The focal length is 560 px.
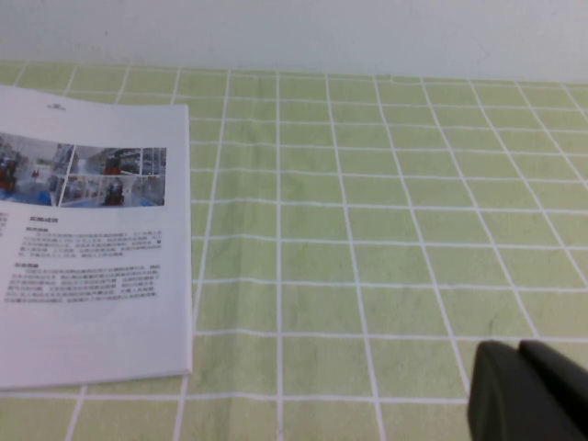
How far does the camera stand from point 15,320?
0.986ft

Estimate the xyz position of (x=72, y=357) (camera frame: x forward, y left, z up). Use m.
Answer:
(0.285, 0.112, -0.063)

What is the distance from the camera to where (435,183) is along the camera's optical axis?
42.7 cm

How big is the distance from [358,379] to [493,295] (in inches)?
4.31

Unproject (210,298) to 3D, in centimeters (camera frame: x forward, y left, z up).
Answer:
(32.3, 4.7, -3.8)

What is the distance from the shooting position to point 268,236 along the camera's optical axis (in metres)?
0.367

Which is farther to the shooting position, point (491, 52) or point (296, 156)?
point (491, 52)

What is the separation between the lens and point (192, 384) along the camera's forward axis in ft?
0.916

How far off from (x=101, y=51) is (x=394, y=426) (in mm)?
445

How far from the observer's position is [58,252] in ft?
1.122

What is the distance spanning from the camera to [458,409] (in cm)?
27.9

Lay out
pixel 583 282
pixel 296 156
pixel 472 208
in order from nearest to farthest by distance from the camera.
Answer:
pixel 583 282 → pixel 472 208 → pixel 296 156

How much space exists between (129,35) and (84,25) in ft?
0.131

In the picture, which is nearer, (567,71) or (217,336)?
(217,336)

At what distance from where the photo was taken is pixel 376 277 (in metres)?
0.345

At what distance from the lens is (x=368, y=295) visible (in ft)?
1.095

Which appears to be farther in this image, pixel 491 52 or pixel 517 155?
pixel 491 52

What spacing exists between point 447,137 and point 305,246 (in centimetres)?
19.4

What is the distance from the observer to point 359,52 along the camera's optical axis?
54.7cm

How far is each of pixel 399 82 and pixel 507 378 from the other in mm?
492

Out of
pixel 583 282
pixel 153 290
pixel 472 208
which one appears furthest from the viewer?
pixel 472 208

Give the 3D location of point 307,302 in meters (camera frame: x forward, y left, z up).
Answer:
(0.325, -0.009, -0.041)

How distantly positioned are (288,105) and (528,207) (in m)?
0.223
